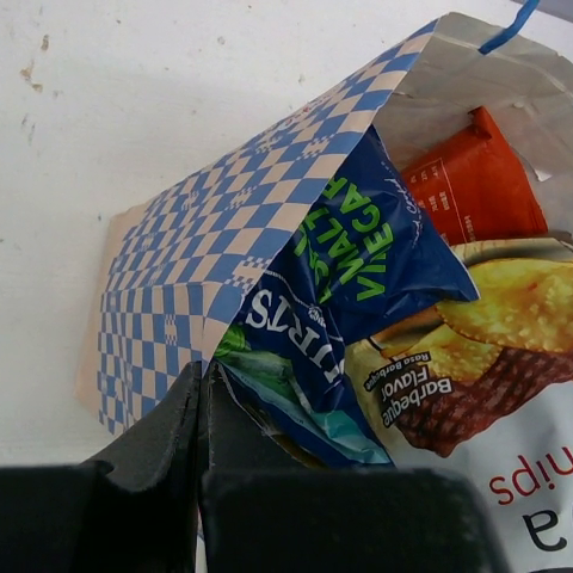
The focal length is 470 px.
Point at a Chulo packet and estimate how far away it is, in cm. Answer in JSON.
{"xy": [364, 263], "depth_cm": 21.0}
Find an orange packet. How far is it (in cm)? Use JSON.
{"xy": [468, 182], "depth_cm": 26.6}
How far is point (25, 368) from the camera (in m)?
0.36
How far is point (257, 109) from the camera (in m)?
0.45
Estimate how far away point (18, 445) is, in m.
0.35
